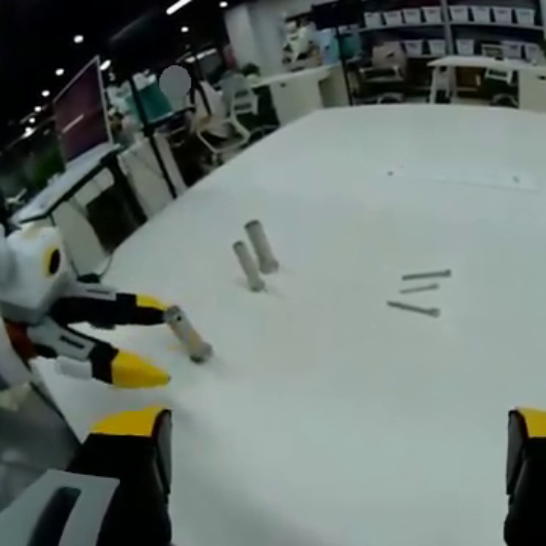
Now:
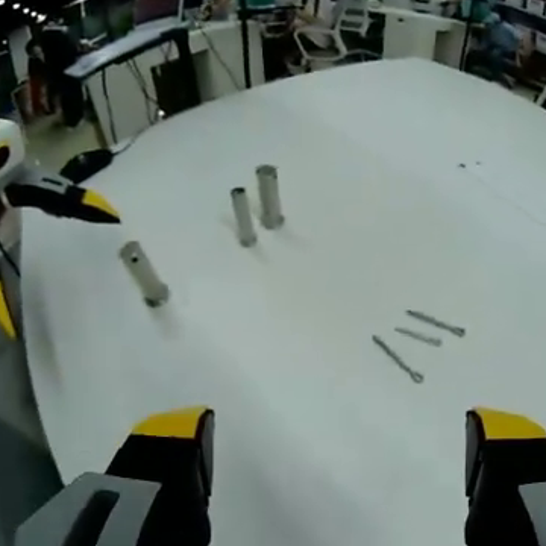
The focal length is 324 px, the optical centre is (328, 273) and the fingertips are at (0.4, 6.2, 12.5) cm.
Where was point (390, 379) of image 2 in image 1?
[413, 325]
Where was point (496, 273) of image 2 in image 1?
[453, 228]
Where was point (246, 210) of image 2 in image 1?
[249, 259]
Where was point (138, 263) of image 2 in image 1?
[182, 322]
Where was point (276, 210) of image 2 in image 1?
[270, 255]
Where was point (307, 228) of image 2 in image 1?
[297, 262]
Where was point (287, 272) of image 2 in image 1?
[299, 293]
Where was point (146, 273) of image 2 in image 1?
[189, 332]
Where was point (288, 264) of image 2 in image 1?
[297, 290]
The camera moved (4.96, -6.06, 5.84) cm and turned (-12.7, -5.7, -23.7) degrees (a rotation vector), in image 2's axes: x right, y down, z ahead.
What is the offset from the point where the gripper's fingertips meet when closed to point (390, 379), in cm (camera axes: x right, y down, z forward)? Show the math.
Same point in image 1: (413, 325)
Lens distortion: small
Without the rotation = (413, 325) rotated by (12.7, 5.7, 23.7) degrees = (431, 292)
Parallax in y = 292 - 379 = -87 px
Pixels from centre = 292 - 273 = 19 px
Depth = (focal length · move down - pixels from centre · move ahead) / parallax = (324 · (-6.06) - 19 · 5.84) / (-87) = (-1963.44 - 110.96) / (-87) = -2074.4 / (-87) = 23.8 cm
Right of the camera ≈ 4.8 cm
Down from the camera ≈ 8.2 cm
From the fingertips = (right, down, depth) - fingertips = (4.8, 8.2, 23.8) - (0.4, 6.2, 12.5) = (4.4, 2.0, 11.3) cm
Between the fingers? no
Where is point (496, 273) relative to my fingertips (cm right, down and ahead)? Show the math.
Same point in image 1: (453, 228)
Lens distortion: large, but it has little effect on this depth
Without the rotation = (453, 228) rotated by (12.7, 5.7, 23.7) degrees = (520, 217)
Parallax in y = 217 - 273 = -56 px
Pixels from centre = 217 - 273 = -56 px
Depth = (focal length · move down - pixels from centre · move ahead) / parallax = (324 · (-6.06) - (-56) · 5.84) / (-56) = (-1963.44 - (-327.04)) / (-56) = -1636.4 / (-56) = 29.2 cm
Right of the camera ≈ 16.7 cm
Down from the camera ≈ 0.0 cm
From the fingertips = (right, down, depth) - fingertips = (16.7, 0.0, 29.2) - (0.4, 6.2, 12.5) = (16.3, -6.2, 16.7) cm
Between the fingers? no
